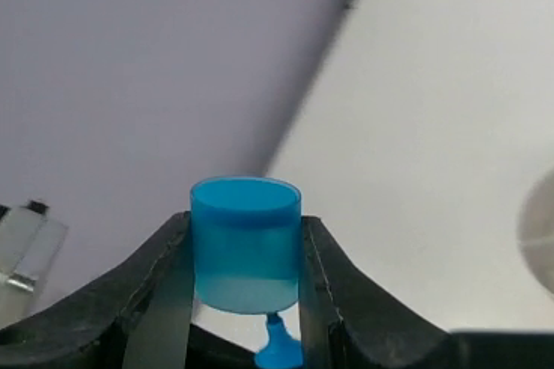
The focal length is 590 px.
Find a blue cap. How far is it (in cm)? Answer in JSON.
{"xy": [247, 219], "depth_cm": 13.1}
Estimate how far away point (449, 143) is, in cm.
73.3
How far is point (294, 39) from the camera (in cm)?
95.6
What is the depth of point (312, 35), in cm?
98.2
